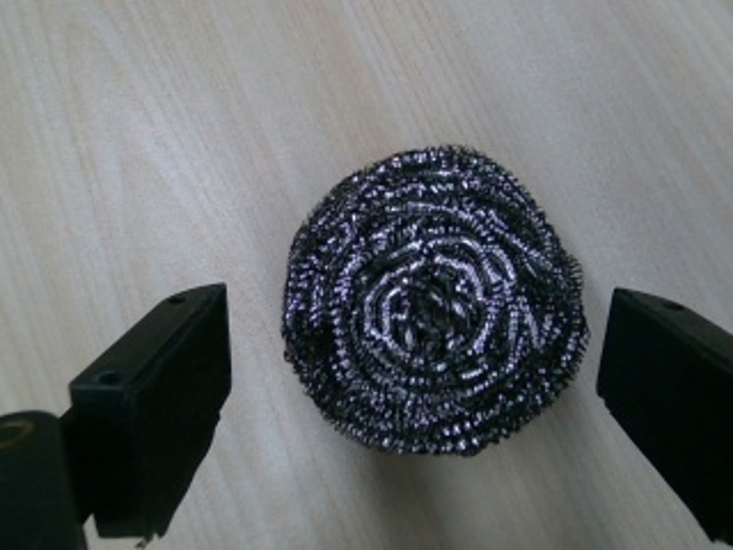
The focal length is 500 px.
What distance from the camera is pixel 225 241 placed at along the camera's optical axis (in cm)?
13.2

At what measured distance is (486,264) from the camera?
8.5 cm

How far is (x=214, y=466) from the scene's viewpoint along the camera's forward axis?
129 mm

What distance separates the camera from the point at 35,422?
6.2 cm

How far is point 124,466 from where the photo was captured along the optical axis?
0.064 metres

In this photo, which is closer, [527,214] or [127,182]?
[527,214]

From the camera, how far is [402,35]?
0.129m

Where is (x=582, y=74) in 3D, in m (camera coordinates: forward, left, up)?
(0.124, -0.054, 0.050)

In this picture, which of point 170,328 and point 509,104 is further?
point 509,104

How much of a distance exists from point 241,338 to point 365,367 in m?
0.052

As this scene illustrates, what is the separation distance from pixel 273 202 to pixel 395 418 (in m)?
0.068

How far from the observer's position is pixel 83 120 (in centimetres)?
13.8

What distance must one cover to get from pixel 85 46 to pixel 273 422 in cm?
11.7

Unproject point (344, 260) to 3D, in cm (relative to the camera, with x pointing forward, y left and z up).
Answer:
(9.1, 0.4, 0.3)

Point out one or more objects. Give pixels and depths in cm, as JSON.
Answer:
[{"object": "pale wood-grain bench", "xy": [108, 138], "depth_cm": 13.7}, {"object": "steel scourer", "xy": [434, 299], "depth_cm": 8.6}]

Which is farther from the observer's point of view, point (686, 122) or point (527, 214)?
point (686, 122)

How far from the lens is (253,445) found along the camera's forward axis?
12.8 cm

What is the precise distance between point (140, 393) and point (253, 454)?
72mm
